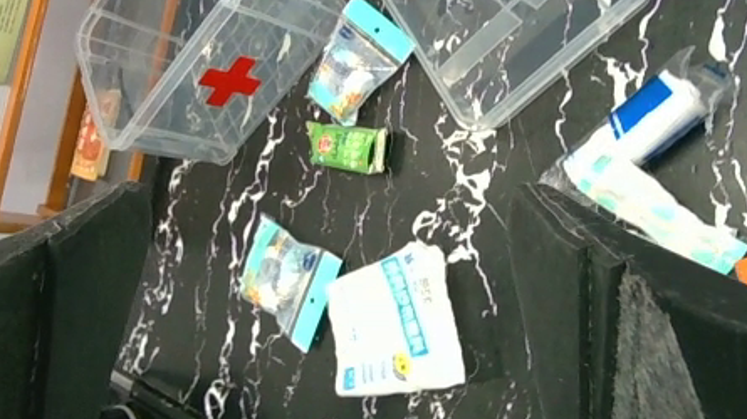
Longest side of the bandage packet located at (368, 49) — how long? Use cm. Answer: My estimate is 9.3 cm.
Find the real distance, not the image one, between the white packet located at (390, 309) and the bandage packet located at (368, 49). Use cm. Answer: The distance is about 20.4 cm.
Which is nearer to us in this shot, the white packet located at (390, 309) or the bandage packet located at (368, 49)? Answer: The white packet is nearer the lens.
